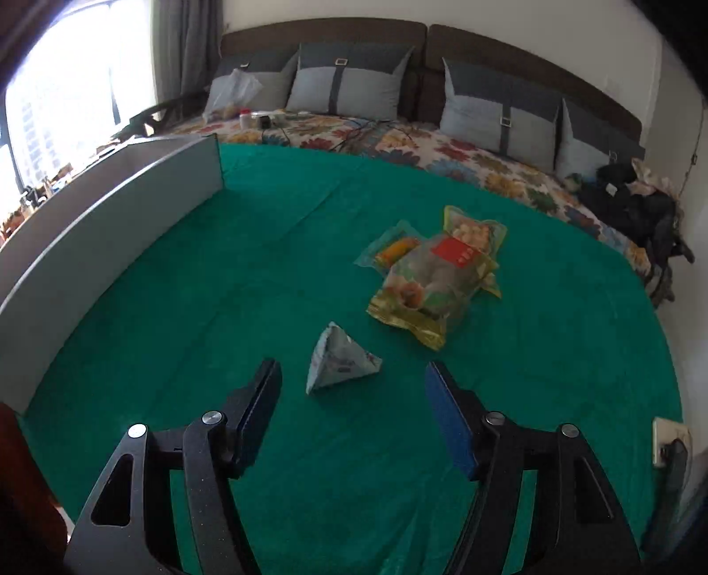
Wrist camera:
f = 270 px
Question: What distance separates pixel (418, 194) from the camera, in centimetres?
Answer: Roughly 41.3 centimetres from the viewpoint.

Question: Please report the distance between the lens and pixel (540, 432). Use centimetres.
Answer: 6.6 centimetres, roughly.

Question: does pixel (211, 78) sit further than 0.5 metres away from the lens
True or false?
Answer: true

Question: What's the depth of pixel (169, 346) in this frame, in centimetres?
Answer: 20.5 centimetres or so.

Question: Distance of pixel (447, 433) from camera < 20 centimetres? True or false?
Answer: true

